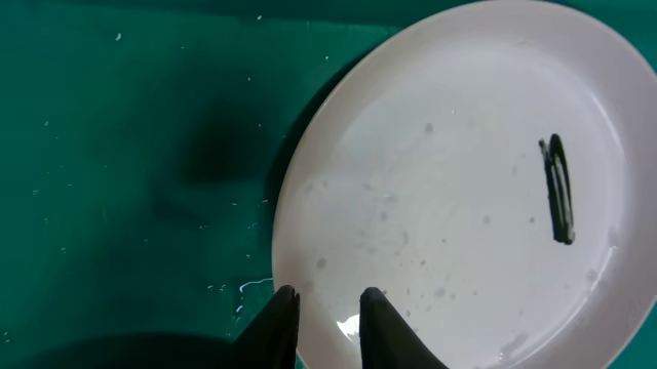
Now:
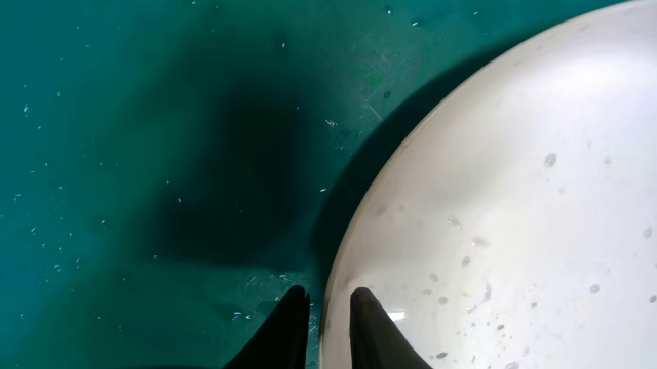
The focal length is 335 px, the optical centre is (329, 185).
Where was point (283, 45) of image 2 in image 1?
[249, 79]
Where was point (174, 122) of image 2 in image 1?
[167, 136]
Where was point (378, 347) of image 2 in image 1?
on the gripper
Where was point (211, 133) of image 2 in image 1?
[196, 144]
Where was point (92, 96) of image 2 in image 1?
[105, 116]
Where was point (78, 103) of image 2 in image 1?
[93, 120]
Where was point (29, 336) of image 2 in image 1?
[40, 307]
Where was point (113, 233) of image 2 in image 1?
[115, 220]
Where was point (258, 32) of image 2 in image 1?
[232, 72]
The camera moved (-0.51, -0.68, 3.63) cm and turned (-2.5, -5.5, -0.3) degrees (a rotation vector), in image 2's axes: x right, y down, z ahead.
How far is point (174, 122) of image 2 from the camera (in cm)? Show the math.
In image 1: (167, 136)
Lens distortion: small
Corrected for the turn = (167, 136) rotated by (2.5, 5.5, 0.3) degrees = (204, 123)
Disparity in x = 204 - 174 = 30 px
Pixels from centre = 204 - 329 = -125 px
Depth = (focal length * move right - pixels from centre * move ahead) / disparity = (335 * (-0.51) - (-125) * 3.63) / 30 = (-170.85 - (-453.75)) / 30 = 282.9 / 30 = 9.4 cm
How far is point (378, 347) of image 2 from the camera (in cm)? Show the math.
In image 1: it moves with the camera, so can't triangulate
Depth by eye ~ 6.4 cm
